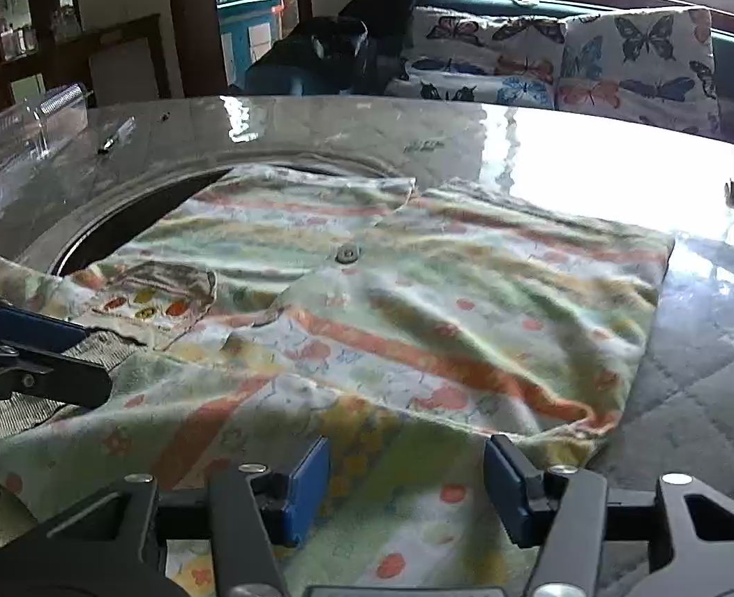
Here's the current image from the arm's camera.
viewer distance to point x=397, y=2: 1.72 m
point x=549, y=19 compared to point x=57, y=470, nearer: point x=57, y=470
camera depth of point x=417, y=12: 1.76 m
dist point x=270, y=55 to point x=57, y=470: 1.60 m
